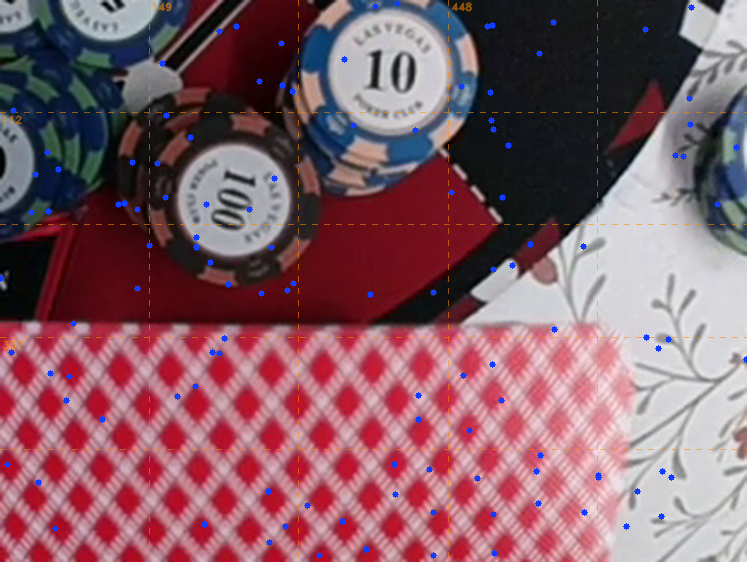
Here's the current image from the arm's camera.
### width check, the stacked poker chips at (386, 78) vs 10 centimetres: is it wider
No.

